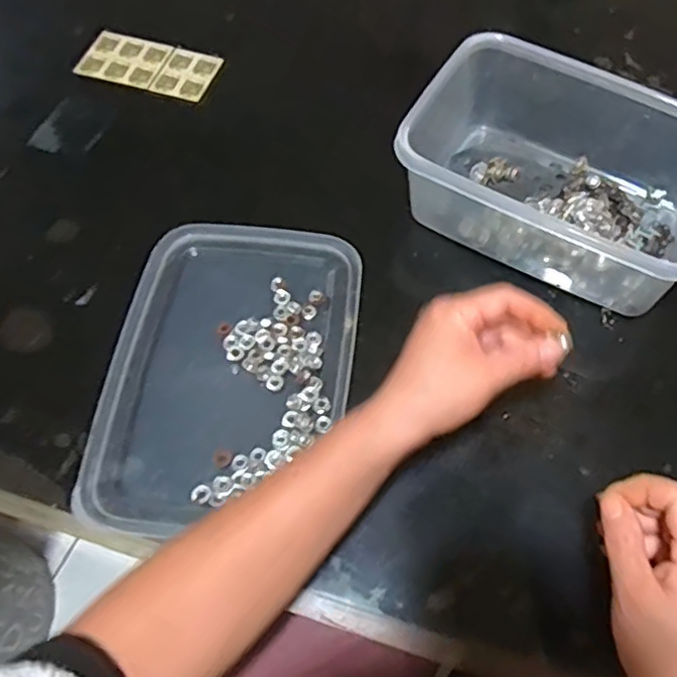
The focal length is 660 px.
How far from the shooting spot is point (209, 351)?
49.9 centimetres

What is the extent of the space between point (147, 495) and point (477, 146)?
1.281 feet

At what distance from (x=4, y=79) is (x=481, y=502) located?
0.554 metres

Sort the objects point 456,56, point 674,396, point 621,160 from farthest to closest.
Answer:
point 621,160
point 456,56
point 674,396

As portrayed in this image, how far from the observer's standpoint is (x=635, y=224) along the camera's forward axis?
0.526m

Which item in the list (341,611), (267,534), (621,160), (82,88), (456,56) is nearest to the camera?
(267,534)

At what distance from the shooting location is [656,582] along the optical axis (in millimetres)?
314

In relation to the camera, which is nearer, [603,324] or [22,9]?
[603,324]

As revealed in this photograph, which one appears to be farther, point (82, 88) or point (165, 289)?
point (82, 88)

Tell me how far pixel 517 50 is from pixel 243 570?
44.3cm

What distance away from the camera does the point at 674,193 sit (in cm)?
55.1

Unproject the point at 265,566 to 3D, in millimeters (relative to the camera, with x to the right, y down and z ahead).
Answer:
(-37, 123, 365)

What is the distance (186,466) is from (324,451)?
0.130 meters

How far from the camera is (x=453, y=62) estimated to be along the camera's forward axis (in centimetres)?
51.9

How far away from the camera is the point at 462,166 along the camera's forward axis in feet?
1.878

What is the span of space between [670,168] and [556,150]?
0.102 meters

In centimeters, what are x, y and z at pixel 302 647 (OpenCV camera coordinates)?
(-2.2, 21.2, 46.4)

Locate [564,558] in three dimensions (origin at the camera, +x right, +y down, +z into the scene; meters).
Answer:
(0.149, 0.144, 0.417)

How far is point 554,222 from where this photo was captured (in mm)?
482

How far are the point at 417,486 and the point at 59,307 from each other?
30.1 centimetres

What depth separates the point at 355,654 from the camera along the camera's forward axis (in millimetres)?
461

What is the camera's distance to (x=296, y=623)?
0.471 meters
